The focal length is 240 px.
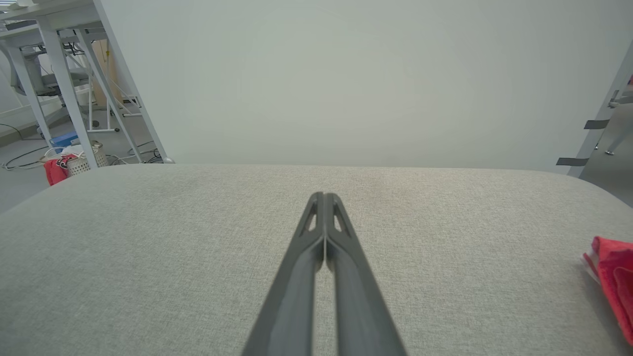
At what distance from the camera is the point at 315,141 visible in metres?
0.66

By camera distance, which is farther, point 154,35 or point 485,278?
point 154,35

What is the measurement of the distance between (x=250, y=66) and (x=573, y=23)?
659mm

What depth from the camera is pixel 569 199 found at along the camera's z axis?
12.68 inches

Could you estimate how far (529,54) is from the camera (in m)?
0.45

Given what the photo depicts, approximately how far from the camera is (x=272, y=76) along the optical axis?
1.950ft

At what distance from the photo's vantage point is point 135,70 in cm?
68.4

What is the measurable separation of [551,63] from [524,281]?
47.5 centimetres

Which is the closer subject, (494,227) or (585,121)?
(494,227)

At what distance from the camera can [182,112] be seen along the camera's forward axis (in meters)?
0.72

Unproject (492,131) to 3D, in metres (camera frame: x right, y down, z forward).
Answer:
(0.403, -0.101, 0.544)

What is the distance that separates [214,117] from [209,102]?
0.04m

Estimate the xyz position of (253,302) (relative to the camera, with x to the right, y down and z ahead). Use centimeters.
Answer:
(-5.8, 11.8, 22.5)

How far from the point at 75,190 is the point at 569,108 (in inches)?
39.82

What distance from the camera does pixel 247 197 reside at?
0.37 metres

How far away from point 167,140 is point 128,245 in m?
0.59

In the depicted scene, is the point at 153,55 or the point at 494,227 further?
the point at 153,55

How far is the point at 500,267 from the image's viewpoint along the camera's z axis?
0.771 feet

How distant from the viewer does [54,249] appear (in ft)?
1.01

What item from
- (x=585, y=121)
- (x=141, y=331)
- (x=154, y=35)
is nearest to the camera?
(x=141, y=331)

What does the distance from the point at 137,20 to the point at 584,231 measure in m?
0.96

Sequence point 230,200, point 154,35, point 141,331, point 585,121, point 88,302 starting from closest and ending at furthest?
point 141,331, point 88,302, point 230,200, point 585,121, point 154,35

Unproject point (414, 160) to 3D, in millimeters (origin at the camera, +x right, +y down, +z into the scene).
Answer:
(253, -39, 622)
